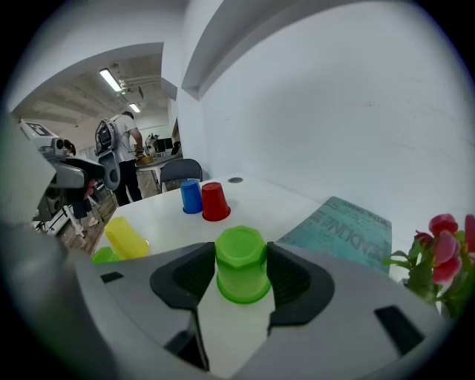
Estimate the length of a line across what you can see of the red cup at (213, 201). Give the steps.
Physical span ≈ 5.3 cm
Edges: (202, 201), (225, 201)
Span in the image = 225 − 202 = 23 px
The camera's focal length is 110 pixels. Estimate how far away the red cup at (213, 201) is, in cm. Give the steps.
Distance = focal length × physical span / span in the image = 110 × 5.3 / 23 = 25.3 cm
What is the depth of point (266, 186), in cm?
41.3
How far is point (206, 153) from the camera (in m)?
1.037
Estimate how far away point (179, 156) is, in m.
1.684
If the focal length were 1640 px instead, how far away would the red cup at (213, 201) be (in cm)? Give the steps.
Distance = focal length × physical span / span in the image = 1640 × 5.3 / 23 = 377.9 cm
